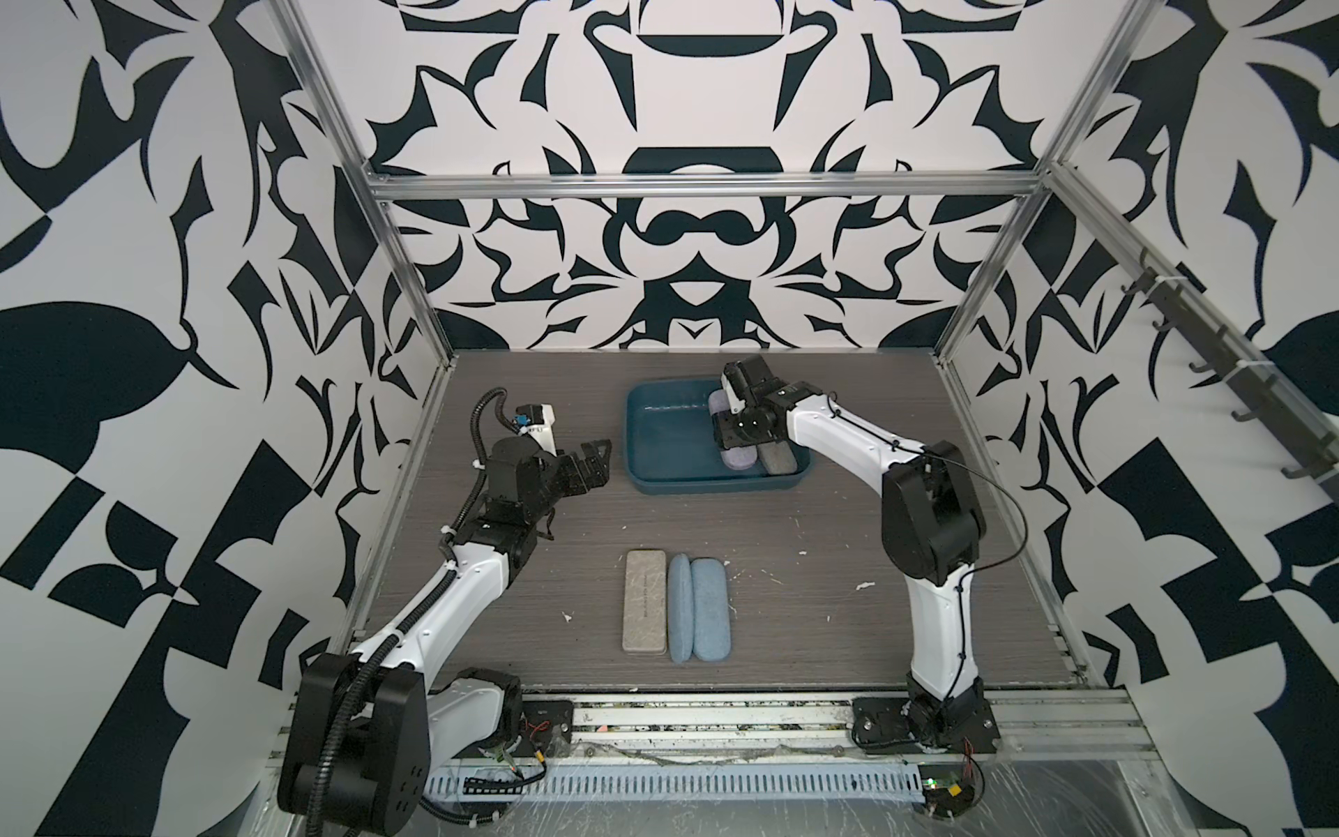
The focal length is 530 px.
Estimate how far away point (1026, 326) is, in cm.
100.5
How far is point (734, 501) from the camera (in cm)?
99.6
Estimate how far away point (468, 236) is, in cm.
104.0
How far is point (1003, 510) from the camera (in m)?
1.041
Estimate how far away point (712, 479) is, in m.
0.985
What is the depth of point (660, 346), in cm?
126.5
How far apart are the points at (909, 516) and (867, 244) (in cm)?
70.5
